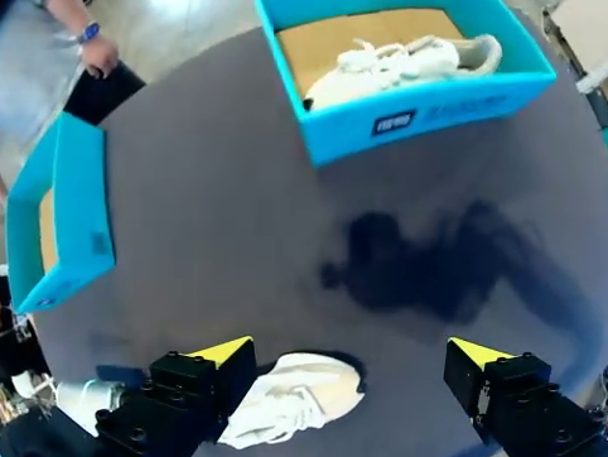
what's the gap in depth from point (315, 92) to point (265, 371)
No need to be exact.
50 millimeters.
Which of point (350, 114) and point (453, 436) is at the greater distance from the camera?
Point (453, 436).
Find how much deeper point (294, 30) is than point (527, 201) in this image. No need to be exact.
72 millimeters.
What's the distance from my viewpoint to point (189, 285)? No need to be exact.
384 millimeters.
